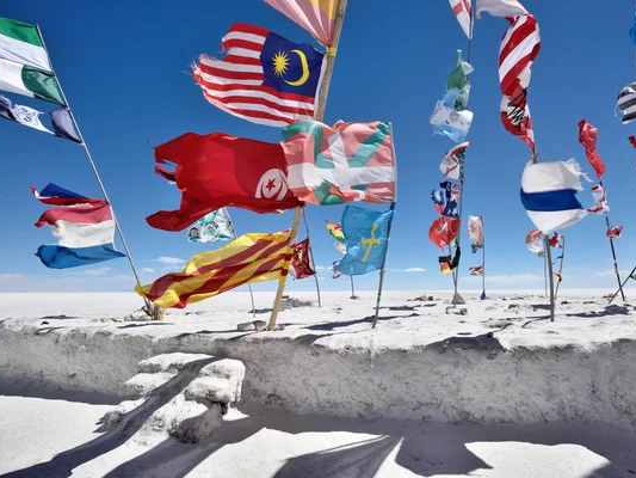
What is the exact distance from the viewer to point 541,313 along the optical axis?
7.96m

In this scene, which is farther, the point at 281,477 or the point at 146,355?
the point at 146,355

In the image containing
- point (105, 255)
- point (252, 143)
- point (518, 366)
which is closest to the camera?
point (518, 366)

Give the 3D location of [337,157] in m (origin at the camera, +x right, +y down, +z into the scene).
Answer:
(0.23, -0.99, 4.02)

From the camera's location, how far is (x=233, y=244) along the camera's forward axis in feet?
14.6

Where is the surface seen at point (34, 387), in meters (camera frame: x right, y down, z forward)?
(-4.57, 2.39, 5.55)

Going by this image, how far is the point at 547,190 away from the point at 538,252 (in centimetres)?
1534

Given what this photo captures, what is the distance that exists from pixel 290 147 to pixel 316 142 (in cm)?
35

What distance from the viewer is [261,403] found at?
4056 millimetres

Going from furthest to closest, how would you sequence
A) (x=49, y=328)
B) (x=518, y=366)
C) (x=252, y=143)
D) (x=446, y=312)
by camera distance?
(x=446, y=312) → (x=49, y=328) → (x=252, y=143) → (x=518, y=366)

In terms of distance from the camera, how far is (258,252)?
4315 millimetres

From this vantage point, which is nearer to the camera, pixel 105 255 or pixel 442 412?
pixel 442 412

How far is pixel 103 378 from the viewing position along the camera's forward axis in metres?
5.13

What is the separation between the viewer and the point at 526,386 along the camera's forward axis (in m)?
3.26

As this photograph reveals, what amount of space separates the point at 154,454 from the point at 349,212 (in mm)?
3574

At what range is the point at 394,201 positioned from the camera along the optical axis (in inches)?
165

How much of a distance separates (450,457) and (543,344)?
143cm

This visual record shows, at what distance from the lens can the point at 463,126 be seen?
8.56 metres

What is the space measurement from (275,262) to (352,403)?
6.14ft

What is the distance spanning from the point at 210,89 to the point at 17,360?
5.62 m

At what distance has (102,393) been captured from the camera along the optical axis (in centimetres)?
509

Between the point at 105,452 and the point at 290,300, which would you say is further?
the point at 290,300

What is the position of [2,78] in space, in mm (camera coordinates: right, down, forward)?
(-5392, -2756, 5915)
